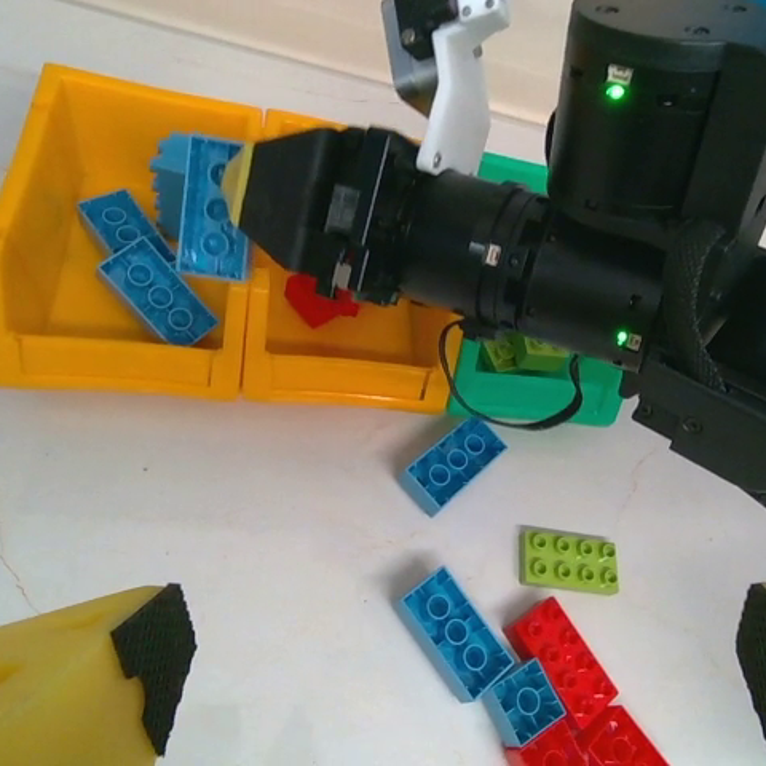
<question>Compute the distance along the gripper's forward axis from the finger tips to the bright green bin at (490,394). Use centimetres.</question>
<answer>Around 27.3 centimetres forward.</answer>
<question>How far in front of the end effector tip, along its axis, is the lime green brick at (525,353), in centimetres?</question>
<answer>31.9 centimetres from the fingertips.</answer>
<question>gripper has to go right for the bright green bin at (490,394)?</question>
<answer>Yes</answer>
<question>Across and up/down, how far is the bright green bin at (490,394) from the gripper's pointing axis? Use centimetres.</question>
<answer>In the end effector's frame, pointing the fingers straight at the bright green bin at (490,394) calls for a shift of 2.1 centimetres to the right and 10.1 centimetres down.</answer>
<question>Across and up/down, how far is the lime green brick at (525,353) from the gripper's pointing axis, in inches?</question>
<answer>In the gripper's frame, pointing the fingers straight at the lime green brick at (525,353) calls for a shift of 1.8 inches to the right and 3.7 inches down.</answer>
